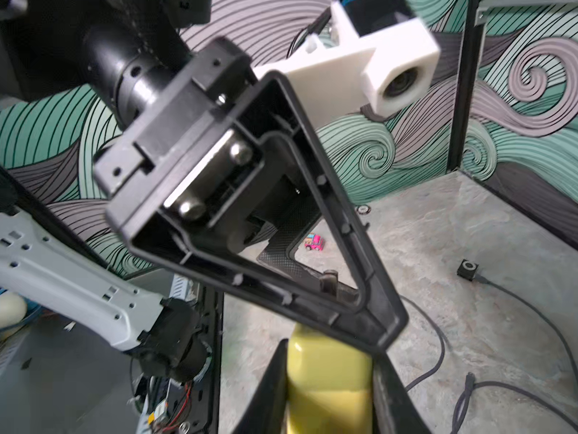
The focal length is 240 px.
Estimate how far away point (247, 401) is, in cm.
39.2
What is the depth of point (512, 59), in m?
0.515
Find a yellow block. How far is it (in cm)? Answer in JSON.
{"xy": [330, 369], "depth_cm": 7.4}
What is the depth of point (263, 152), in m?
0.075
